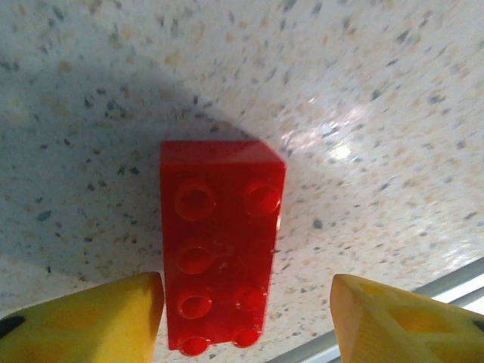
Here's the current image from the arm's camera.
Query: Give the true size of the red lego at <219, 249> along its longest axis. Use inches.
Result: It's about 2.5 in long.
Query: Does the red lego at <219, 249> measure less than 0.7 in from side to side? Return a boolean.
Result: false
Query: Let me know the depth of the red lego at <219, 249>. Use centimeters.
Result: Approximately 7.9 cm.
